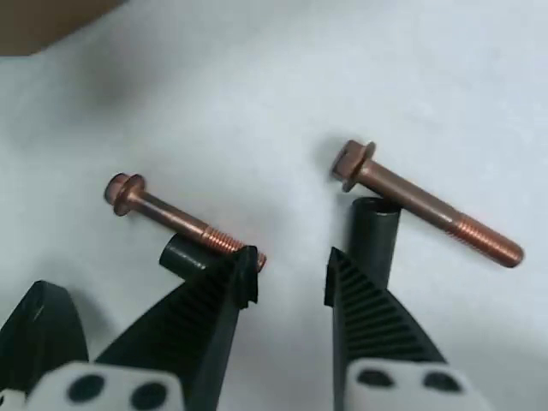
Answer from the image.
Compute the depth of the surface at 138,67 in camera coordinates.
(A) 11.5 inches
(B) 6.0 inches
(B) 6.0 inches
The surface at 31,351: less than 20 inches from camera?
(A) Yes
(B) No
(A) Yes
The surface at 280,395 or the surface at 134,74, which one's closer?
(A) the surface at 134,74
(B) the surface at 280,395
(A) the surface at 134,74
